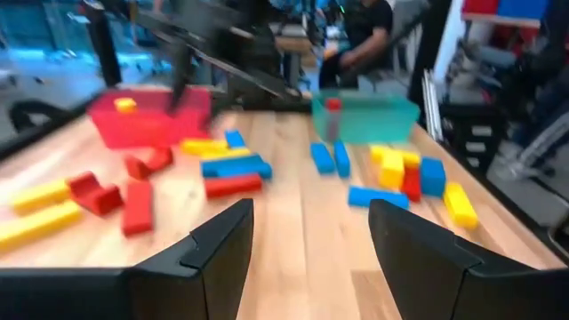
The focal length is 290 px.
If you guide a person facing the camera toward the yellow block @ column 22, row 230 by clock directions, with 12 straight ahead, is it closer to 9 o'clock or 3 o'clock?
A. 3 o'clock
B. 9 o'clock
Answer: A.
If a divider were set up midway between the yellow block @ column 22, row 230 and the red block @ column 137, row 221, which compartment would the red block @ column 137, row 221 end up in, from the camera's view: left or right?
A. left
B. right
Answer: B.
Is the blue block @ column 360, row 195's center x pixel coordinate greater than the red block @ column 137, row 221's?
A. no
B. yes
Answer: B.
Which sideways error, right or left from the camera's view, does the blue block @ column 360, row 195 have when the gripper is the reference?
A. left
B. right
Answer: B.
